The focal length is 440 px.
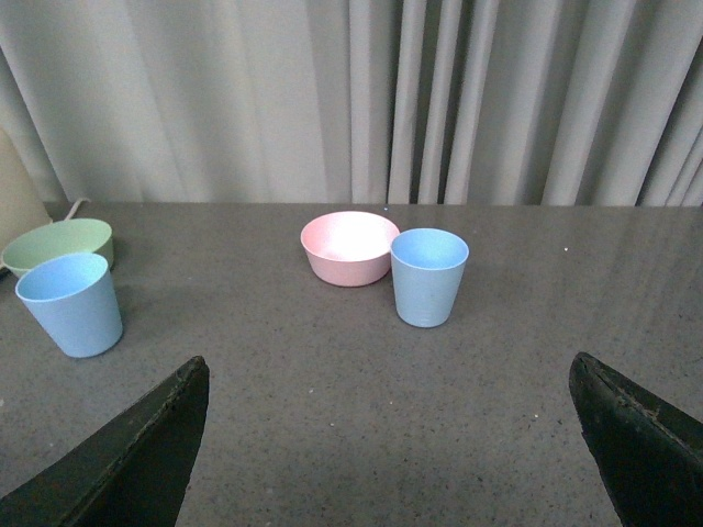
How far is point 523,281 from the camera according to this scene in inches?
20.75

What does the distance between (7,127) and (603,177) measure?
944 mm

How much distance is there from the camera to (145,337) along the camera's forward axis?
17.84 inches

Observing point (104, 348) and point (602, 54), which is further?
point (602, 54)

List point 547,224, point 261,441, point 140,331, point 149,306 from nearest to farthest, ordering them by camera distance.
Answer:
point 261,441 < point 140,331 < point 149,306 < point 547,224

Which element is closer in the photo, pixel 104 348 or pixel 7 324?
pixel 104 348

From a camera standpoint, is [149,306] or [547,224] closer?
[149,306]

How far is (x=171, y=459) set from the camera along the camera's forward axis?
8.1cm

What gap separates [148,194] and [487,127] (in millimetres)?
558

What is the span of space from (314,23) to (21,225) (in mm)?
473

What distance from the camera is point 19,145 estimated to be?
0.701 metres

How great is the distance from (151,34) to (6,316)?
1.315 feet

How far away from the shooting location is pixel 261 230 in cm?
64.5

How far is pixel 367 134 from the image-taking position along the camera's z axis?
632 mm

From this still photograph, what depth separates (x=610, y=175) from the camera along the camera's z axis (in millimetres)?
675

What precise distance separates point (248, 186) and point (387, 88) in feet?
0.903

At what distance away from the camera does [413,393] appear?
38.7 centimetres

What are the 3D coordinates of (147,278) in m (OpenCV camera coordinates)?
(-0.255, 0.012, 0.544)

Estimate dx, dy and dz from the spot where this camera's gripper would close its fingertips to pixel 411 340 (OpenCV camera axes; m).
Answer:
(0.052, 0.051, 0.343)

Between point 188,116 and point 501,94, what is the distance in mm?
460

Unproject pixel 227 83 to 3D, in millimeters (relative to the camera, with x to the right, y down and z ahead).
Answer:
(-179, -267, 629)

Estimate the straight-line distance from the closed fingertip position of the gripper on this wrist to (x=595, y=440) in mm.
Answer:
46

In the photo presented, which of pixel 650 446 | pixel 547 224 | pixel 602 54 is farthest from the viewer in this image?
pixel 547 224

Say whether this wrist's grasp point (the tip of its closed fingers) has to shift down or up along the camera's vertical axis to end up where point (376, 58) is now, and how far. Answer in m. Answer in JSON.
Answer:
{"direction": "up", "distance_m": 0.299}

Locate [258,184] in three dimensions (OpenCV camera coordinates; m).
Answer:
(-0.154, -0.138, 0.723)

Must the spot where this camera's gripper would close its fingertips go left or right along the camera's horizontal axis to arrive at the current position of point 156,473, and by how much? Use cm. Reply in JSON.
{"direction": "left", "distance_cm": 4.2}

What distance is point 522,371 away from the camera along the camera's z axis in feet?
1.333
